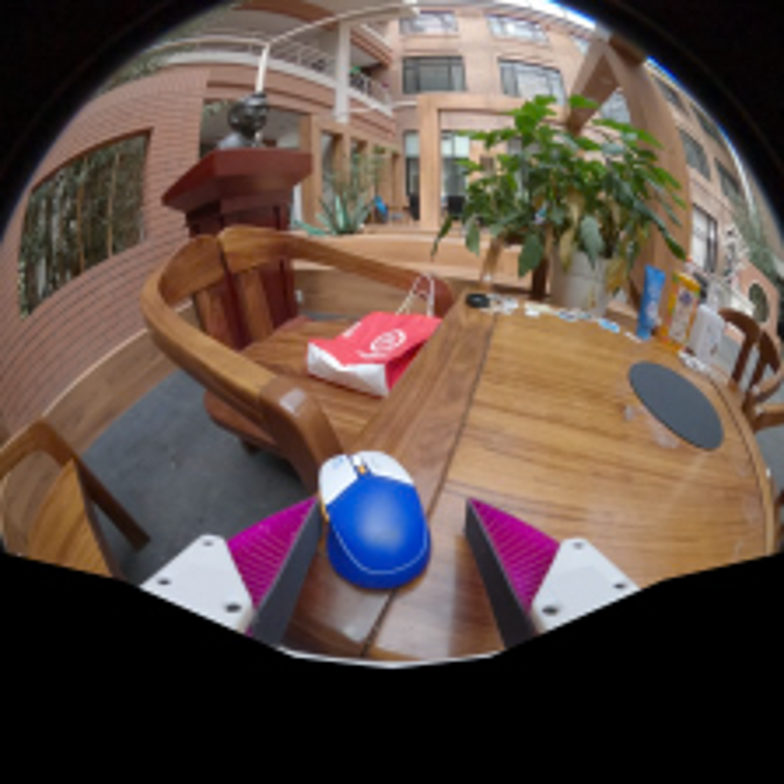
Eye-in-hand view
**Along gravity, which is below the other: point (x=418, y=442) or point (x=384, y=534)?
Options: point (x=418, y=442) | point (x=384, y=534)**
point (x=418, y=442)

